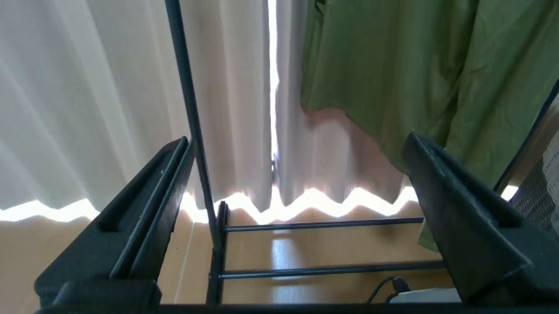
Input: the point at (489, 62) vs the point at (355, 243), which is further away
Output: The point at (355, 243), by depth.
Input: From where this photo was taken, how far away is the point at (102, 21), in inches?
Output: Depth: 24.5 inches.
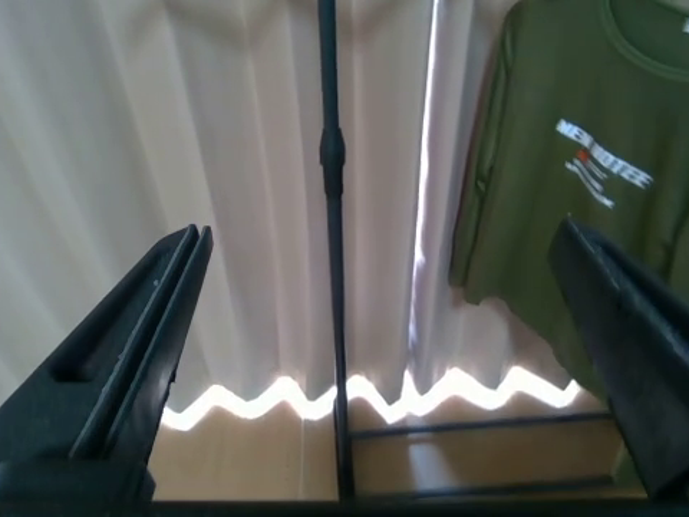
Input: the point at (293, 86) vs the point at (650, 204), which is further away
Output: The point at (293, 86), by depth.
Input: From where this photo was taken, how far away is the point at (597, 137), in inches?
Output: Depth: 24.7 inches.
